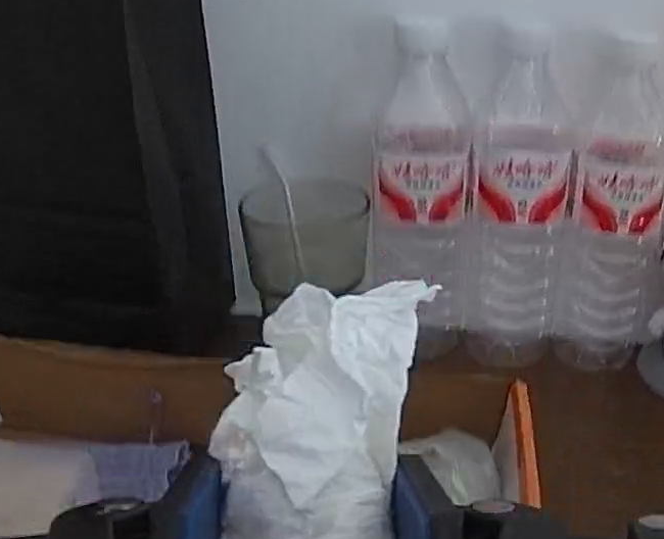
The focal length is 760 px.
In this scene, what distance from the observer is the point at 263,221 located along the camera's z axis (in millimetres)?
488

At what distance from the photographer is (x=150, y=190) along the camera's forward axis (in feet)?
1.354

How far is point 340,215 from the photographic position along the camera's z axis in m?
0.483

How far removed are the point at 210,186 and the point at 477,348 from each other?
0.680ft

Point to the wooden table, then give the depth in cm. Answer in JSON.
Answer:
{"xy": [663, 425], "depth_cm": 42.9}

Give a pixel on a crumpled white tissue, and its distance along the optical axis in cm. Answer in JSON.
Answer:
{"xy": [321, 455], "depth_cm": 12.1}

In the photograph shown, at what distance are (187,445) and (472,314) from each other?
20.0cm

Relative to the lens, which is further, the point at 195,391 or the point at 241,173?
the point at 241,173

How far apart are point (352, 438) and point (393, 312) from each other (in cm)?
2.7

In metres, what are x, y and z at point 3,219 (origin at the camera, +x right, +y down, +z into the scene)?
(-0.208, -0.032, 0.449)

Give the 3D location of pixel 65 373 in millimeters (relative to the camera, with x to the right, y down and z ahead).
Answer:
(-151, 59, 412)

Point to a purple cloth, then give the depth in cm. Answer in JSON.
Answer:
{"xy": [137, 466], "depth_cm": 38.9}

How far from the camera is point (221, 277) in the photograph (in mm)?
535

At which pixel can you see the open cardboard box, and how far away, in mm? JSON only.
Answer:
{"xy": [101, 394], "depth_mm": 413}

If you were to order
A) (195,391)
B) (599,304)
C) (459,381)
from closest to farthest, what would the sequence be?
(459,381) < (195,391) < (599,304)

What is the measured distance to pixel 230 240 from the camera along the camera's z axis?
0.542m

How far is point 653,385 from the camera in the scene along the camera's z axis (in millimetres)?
462

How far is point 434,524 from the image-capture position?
10.0 cm

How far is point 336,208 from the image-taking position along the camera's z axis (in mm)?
492

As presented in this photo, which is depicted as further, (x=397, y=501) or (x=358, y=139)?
(x=358, y=139)

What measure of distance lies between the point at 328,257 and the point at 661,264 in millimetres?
211
